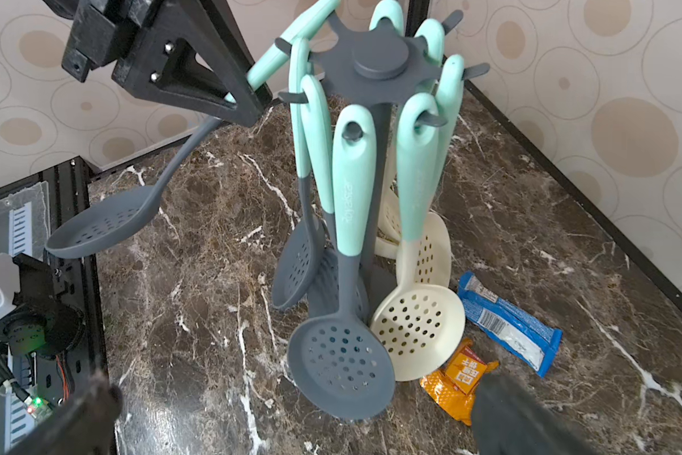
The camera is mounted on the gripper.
- How far in the gripper's pointing direction does the orange snack packet lie beyond the fingertips? No need to be exact. Don't use digits.
- twenty-four centimetres
- What lateral correction lines the TCP up with the orange snack packet? No need to be exact. Don't use digits.
- eighteen centimetres to the right
